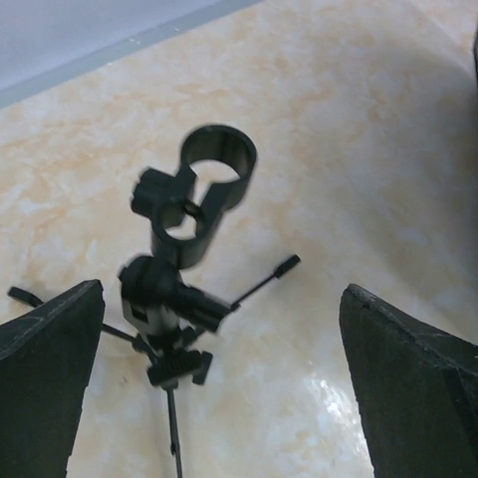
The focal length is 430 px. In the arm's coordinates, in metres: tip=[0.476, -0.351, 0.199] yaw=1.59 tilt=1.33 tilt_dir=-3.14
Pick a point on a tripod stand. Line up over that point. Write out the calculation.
Tripod stand: at (161, 301)
Spot straight below the gripper: (203, 374)
Gap right in the picture ≈ -0.017 m
Gap up in the picture ≈ -0.007 m, ignoring height (the point only appears above the landing spot because of the viewpoint)
Picture right, in the arm's axes = (cos(yaw), sin(yaw)) = (cos(1.59), sin(1.59)) = (-0.019, 1.000)
Picture up, in the arm's axes = (-sin(yaw), cos(yaw)) = (-1.000, -0.019)
Move = gap right × picture right + gap up × picture up = -0.017 × (-0.019, 1.000) + (-0.007) × (-1.000, -0.019) = (0.007, -0.017) m
Target = tip + move = (0.476, -0.351) + (0.007, -0.017) = (0.483, -0.368) m
Length of the move = √(0.007² + (-0.017)²) = 0.018 m
Lined up before the move (within 0.02 m)? 0.018 < 0.02, so yes
